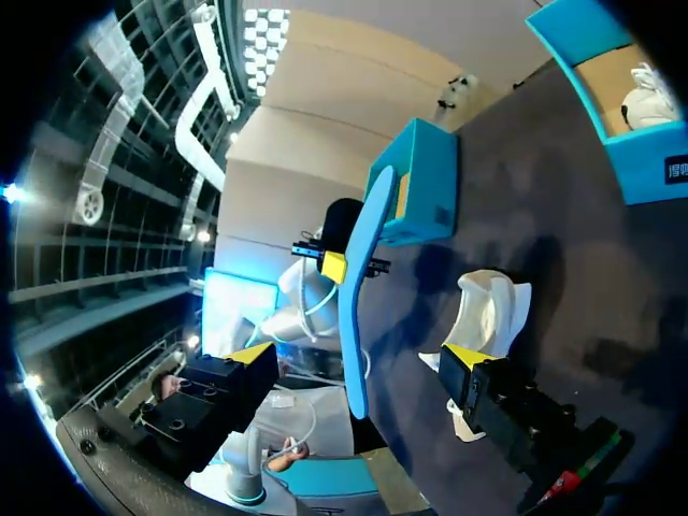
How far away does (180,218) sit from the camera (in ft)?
15.658

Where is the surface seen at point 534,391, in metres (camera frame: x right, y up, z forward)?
(0.058, -0.042, 0.049)

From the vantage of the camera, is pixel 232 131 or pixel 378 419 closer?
pixel 378 419

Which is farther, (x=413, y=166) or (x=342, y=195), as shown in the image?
(x=342, y=195)

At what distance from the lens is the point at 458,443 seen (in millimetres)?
312

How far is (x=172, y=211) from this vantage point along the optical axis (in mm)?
4508

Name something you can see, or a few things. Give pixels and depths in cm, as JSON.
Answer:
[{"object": "insole", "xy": [348, 306], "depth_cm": 18.9}]

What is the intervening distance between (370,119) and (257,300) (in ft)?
6.555

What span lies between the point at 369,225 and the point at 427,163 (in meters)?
0.396

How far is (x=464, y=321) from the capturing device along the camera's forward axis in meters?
0.326

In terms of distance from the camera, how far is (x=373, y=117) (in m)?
1.940

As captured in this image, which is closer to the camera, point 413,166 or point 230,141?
point 413,166

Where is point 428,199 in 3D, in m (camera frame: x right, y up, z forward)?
(0.159, 0.150, 0.489)

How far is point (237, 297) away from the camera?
64.01 inches

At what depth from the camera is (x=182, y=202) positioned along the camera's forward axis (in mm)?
4702

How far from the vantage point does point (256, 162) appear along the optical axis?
152.6cm

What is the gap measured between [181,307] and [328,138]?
23.083 ft

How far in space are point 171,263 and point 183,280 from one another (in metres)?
0.696
